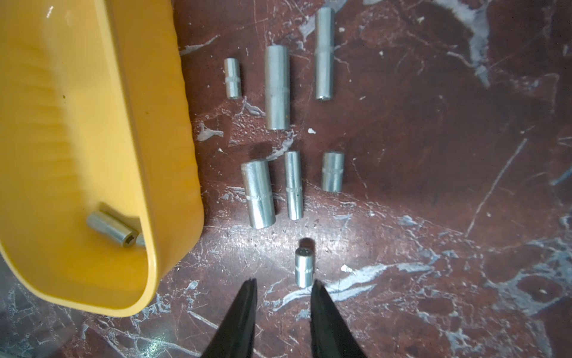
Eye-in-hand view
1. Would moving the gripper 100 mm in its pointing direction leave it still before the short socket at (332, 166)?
No.
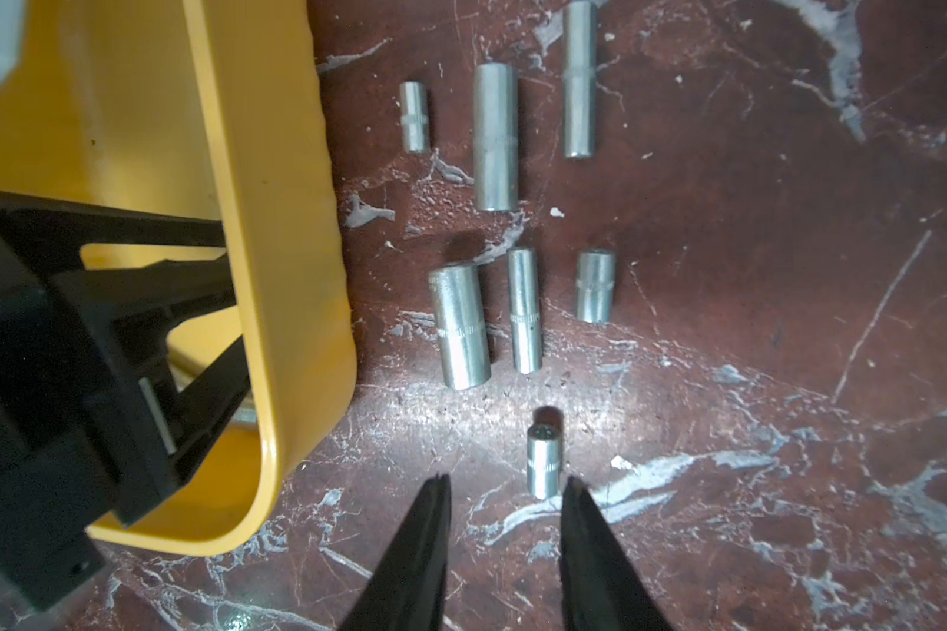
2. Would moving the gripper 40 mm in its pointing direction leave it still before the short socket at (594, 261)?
Yes.
